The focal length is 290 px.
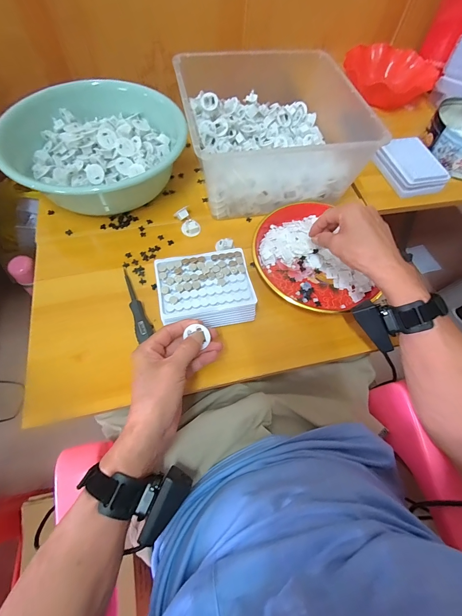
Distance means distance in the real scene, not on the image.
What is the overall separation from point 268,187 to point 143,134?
256 mm

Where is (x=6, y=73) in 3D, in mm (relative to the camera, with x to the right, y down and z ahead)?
(-548, -574, 716)

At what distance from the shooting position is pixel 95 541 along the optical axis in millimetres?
261

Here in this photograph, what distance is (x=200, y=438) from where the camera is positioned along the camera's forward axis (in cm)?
37.6

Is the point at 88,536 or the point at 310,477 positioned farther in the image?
the point at 310,477

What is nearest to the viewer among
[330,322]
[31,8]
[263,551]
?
[263,551]

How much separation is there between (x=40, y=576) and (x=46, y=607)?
0.022 m

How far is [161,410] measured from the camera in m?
0.301

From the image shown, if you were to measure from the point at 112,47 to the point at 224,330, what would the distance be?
0.794 m

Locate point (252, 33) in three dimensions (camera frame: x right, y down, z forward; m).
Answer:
(0.054, -0.692, 0.737)

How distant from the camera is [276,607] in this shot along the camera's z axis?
8.45 inches

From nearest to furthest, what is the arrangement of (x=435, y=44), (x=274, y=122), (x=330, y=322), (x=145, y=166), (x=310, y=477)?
(x=310, y=477) → (x=330, y=322) → (x=145, y=166) → (x=274, y=122) → (x=435, y=44)

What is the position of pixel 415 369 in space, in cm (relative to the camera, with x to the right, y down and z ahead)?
(22.8, 7.6, 36.0)

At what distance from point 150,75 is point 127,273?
2.098ft

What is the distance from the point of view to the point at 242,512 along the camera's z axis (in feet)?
0.943

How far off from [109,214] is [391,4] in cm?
91.9

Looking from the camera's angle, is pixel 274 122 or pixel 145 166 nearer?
pixel 145 166

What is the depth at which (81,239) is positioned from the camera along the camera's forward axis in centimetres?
49.1

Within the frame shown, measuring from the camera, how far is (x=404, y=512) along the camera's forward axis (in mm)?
303

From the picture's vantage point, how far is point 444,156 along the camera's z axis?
1.976ft

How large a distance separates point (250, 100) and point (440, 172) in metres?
0.394

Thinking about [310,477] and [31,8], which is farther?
[31,8]

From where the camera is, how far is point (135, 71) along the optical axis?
0.762 m
